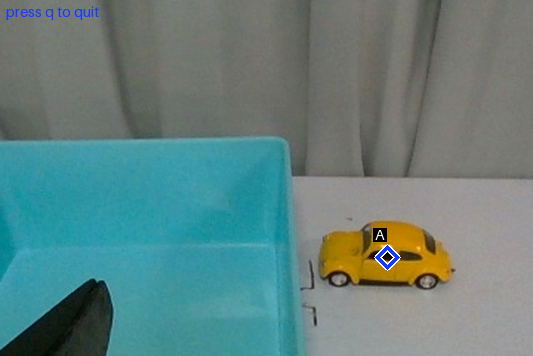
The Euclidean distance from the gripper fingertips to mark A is 361 mm.
